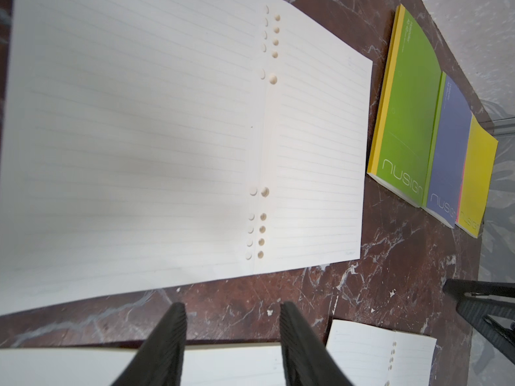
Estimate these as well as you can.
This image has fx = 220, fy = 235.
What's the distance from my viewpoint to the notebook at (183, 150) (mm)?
Roughly 144 mm.

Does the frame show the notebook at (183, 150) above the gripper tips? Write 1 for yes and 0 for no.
1.

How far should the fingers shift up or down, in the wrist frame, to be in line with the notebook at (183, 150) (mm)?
Up 44 mm.

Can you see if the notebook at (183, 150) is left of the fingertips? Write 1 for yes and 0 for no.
1

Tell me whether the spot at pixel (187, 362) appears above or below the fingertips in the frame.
Below.

